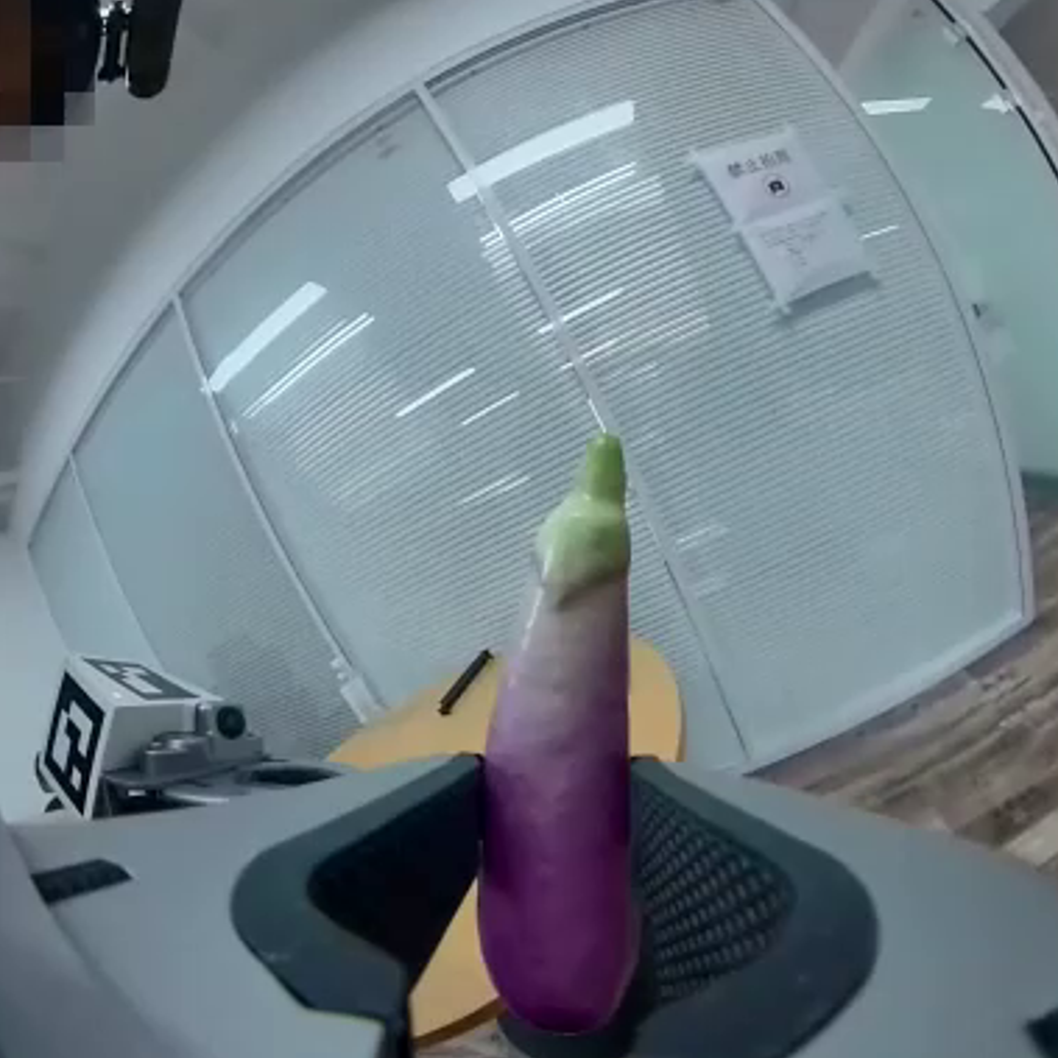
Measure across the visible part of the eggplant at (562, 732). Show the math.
Physical size ≈ 3.7 cm
Edges: (487, 732), (629, 732)
Size in pixels = 629 − 487 = 142 px
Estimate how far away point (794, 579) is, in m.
1.07
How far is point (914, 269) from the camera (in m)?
0.82
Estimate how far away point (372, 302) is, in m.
1.02
